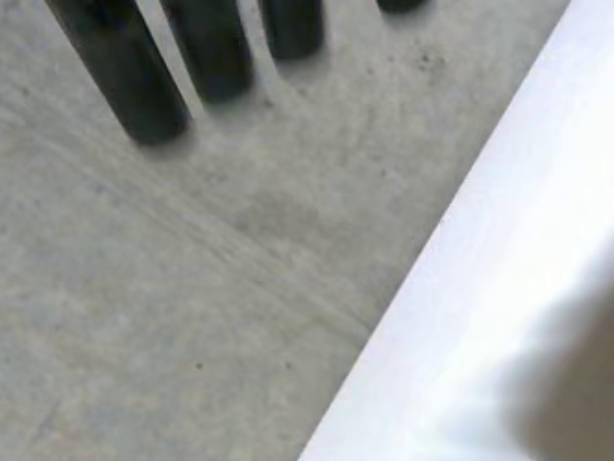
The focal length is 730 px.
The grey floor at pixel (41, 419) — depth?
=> ~45.2 cm.
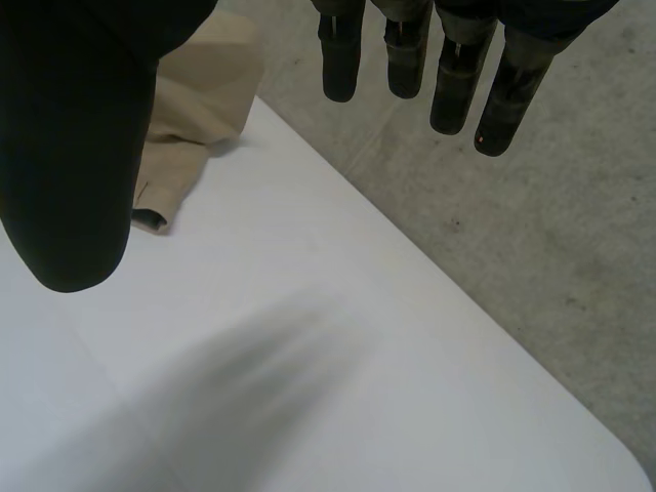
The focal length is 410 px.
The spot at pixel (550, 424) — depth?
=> ~52.1 cm.
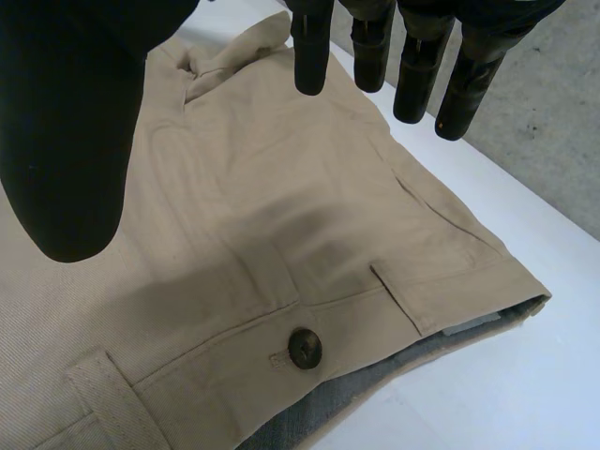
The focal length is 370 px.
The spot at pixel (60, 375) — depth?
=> ~12.5 cm.
